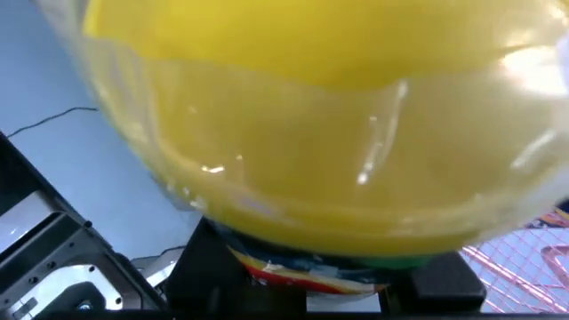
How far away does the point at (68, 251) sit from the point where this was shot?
Approximately 40 centimetres.

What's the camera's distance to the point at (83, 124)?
Approximately 143 centimetres.

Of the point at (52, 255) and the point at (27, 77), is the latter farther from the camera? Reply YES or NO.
YES.

